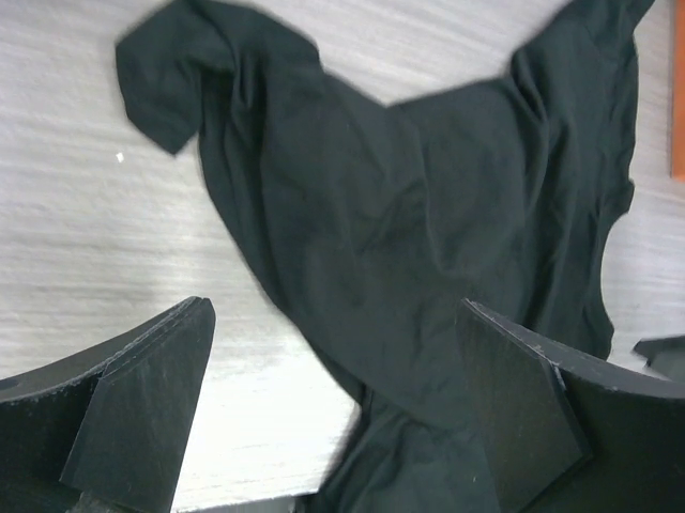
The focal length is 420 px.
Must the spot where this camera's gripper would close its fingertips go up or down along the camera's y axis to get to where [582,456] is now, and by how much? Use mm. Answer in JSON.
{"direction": "down", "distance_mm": 17}

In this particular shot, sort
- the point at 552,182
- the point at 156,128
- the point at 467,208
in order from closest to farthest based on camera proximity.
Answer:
the point at 156,128, the point at 467,208, the point at 552,182

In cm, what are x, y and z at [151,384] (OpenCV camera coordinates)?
(-4.6, 3.0, 10.0)

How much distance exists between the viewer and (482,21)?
392 mm

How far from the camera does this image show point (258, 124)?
9.92 inches

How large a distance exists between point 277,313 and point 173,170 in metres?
0.116

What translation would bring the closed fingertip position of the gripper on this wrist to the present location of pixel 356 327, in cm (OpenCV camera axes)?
(1.3, 3.2, 15.6)

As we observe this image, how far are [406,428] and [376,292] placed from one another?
0.370ft

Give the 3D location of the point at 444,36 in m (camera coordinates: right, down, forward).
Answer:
(0.090, -0.197, 0.370)

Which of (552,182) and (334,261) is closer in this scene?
(334,261)

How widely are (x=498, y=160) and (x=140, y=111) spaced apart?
0.273m

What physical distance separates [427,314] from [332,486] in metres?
0.144

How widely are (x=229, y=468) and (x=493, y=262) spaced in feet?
0.804

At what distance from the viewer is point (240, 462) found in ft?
0.900

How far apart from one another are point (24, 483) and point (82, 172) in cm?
22.5

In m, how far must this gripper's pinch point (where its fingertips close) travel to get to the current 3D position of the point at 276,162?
0.138

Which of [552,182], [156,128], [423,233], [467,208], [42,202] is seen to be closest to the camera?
[42,202]

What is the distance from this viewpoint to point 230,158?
0.269 meters

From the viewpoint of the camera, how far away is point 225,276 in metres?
0.277

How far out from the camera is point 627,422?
0.203 ft

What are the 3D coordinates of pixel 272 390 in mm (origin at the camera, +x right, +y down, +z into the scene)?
(-49, 90, 286)

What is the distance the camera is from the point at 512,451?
0.103m

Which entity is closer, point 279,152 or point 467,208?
point 279,152

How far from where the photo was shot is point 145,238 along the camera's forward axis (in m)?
0.257

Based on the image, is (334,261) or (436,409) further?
(436,409)

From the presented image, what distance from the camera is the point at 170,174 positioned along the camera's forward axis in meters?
0.265

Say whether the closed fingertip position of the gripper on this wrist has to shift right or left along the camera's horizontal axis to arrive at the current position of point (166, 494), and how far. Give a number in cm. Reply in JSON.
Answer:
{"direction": "left", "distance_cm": 4.3}
